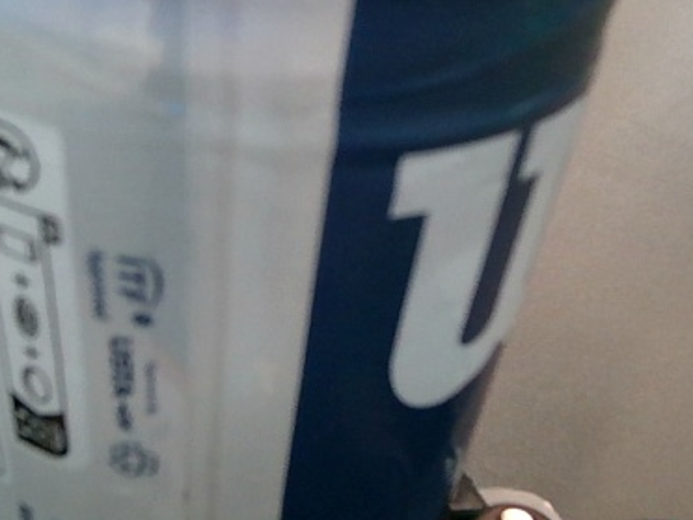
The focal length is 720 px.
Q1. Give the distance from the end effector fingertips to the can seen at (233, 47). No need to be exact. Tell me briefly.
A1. The Euclidean distance from the gripper fingertips to the can seen at (233, 47) is 13cm.

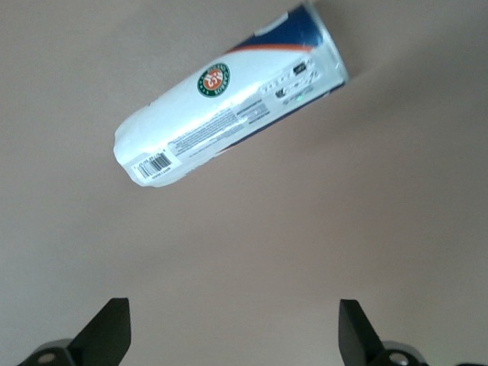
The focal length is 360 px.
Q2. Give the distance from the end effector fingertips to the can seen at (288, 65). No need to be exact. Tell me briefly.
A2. The Euclidean distance from the gripper fingertips to the can seen at (288, 65) is 19cm.

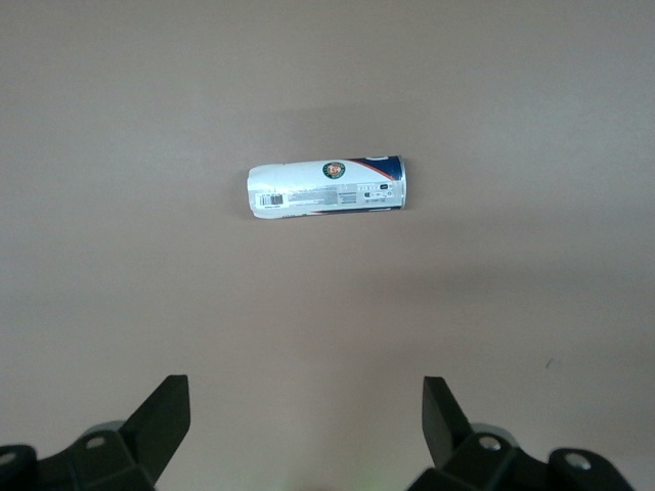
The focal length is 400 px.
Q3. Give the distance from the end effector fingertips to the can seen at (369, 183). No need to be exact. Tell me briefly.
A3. The Euclidean distance from the gripper fingertips to the can seen at (369, 183) is 39cm.

